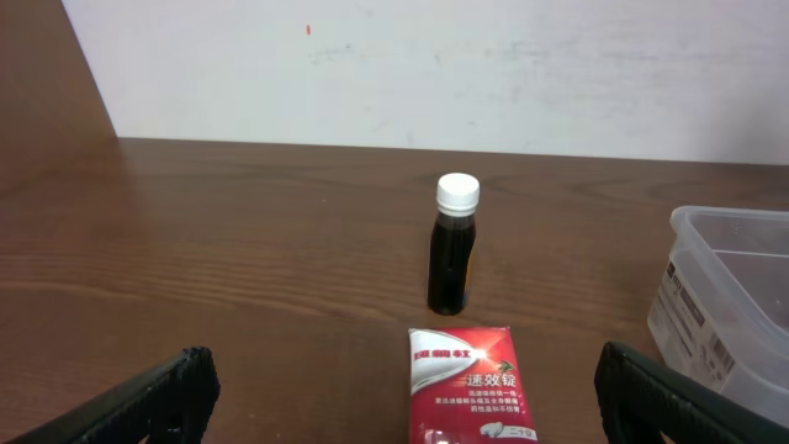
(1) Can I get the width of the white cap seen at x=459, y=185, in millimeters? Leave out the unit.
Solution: 29
